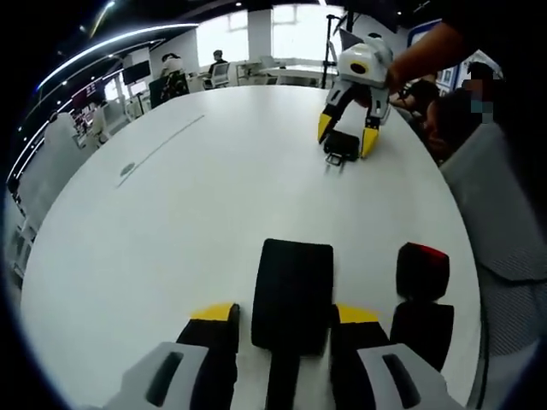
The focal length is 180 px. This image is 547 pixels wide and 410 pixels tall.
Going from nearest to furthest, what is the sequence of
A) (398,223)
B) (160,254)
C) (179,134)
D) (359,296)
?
(359,296) → (160,254) → (398,223) → (179,134)

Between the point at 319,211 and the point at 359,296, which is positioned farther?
the point at 319,211

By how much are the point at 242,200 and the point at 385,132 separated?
349 mm

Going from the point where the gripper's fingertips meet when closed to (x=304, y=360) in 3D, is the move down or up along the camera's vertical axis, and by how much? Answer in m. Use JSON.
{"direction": "down", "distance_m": 0.042}

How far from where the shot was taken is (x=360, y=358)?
4.9cm

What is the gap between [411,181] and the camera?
21.6cm

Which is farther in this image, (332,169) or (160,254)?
(332,169)

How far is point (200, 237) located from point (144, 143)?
0.35 metres

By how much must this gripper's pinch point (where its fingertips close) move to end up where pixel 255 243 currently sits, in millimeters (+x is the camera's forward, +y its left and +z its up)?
(41, 26, 35)

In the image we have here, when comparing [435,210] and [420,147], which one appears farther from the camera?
[420,147]

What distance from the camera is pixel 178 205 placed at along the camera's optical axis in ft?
0.60

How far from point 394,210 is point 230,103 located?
19.97 inches

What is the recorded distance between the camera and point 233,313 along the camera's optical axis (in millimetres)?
93

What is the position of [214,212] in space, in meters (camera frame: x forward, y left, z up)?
(0.178, 0.067, 0.005)

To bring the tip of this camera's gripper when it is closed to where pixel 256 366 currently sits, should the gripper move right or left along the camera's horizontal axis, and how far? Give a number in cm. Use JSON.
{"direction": "left", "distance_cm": 2.0}

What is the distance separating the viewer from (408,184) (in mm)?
210

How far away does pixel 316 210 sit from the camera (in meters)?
0.18

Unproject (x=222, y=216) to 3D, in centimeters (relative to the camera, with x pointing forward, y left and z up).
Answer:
(17.4, 5.8, 0.0)

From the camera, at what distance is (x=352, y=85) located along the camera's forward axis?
0.721 feet

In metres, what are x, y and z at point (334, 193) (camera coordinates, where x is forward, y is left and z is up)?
(0.195, -0.060, 0.026)

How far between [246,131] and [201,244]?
0.736ft

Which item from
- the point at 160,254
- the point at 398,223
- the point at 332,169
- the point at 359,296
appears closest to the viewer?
the point at 359,296

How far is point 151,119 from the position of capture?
0.46 meters

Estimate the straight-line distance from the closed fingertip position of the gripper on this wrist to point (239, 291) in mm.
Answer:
38

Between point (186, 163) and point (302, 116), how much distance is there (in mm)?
257

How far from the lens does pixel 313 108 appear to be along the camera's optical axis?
0.40 m

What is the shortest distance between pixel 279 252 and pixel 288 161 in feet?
0.51
